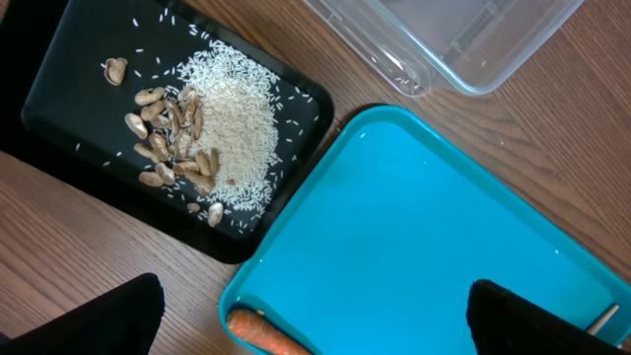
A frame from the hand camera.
### If I nudge the carrot located at (x=250, y=328) horizontally to decrease its separation from the gripper, does it move right or left?
right

### Which gripper side, right or left, should face the carrot located at (x=250, y=328) for a sideways push, as the camera sees it?
left

